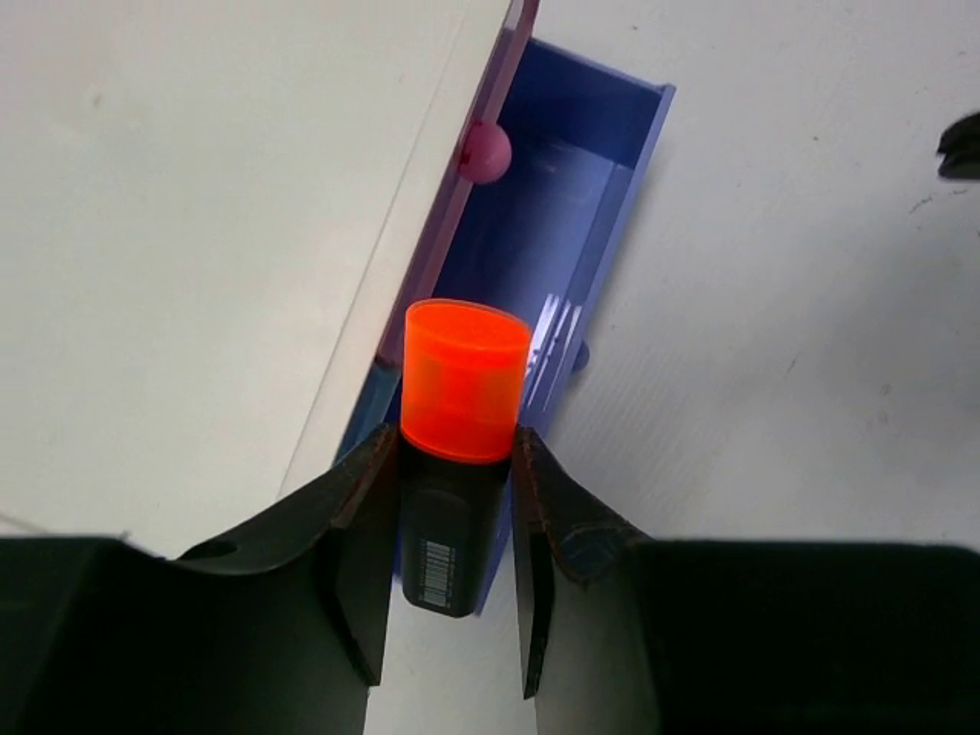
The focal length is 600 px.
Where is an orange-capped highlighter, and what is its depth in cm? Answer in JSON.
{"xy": [464, 348], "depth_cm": 12.0}
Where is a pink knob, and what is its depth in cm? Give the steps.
Position in the image: (484, 160)
Edge pixels: (485, 123), (485, 182)
Span in pixels = 182 - 123 = 59 px
Physical span ≈ 1.8 cm
Depth = focal length * physical span / span in pixels = 600 * 1.8 / 59 = 18.3 cm
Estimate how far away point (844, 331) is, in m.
0.318
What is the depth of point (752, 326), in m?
0.316
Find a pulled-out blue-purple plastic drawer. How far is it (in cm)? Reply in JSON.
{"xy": [539, 233], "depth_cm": 31.5}
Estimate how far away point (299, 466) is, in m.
0.147
